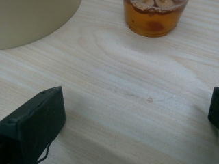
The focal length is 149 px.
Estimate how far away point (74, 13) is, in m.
0.141
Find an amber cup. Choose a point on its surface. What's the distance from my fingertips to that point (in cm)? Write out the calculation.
Where the fingertips would meet: at (134, 93), depth ≈ 11.2 cm
Amber cup: at (155, 15), depth ≈ 10.7 cm
Ahead = object depth - fingertip depth = 10.7 - 11.2 = -0.5 cm
Right of the fingertips ≈ 1.4 cm
Down from the fingertips ≈ -5.6 cm
Straight-line distance = √(ahead² + right² + down²) = √((-0.5)² + 1.4² + (-5.6)²) = 5.8 cm
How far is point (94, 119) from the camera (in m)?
0.095
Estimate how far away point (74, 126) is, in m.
0.093
